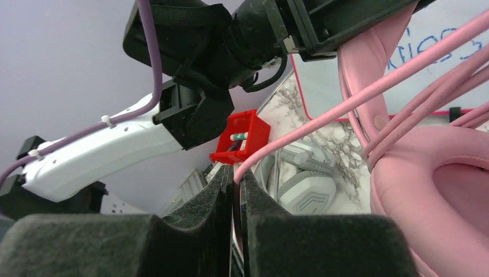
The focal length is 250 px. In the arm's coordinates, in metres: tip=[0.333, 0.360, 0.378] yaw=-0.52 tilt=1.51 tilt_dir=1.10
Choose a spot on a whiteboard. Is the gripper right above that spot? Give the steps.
Whiteboard: pixel (435, 21)
Going straight down, the gripper lands at: (395, 258)
Error right in the image ≈ 0.175 m
Error up in the image ≈ 0.266 m
Image right, in the arm's axes = (cos(yaw), sin(yaw)) = (cos(-0.52), sin(-0.52)) = (0.868, -0.497)
Image up, in the arm's axes = (-sin(yaw), cos(yaw)) = (0.497, 0.868)
Move = error right × image right + error up × image up = 0.175 × (0.868, -0.497) + 0.266 × (0.497, 0.868) = (0.284, 0.144) m
Target = tip + move = (0.333, 0.360) + (0.284, 0.144) = (0.617, 0.504) m
Length of the move = √(0.284² + 0.144²) = 0.318 m
Lined up (within 0.02 m)? 0.318 ≥ 0.02, so no
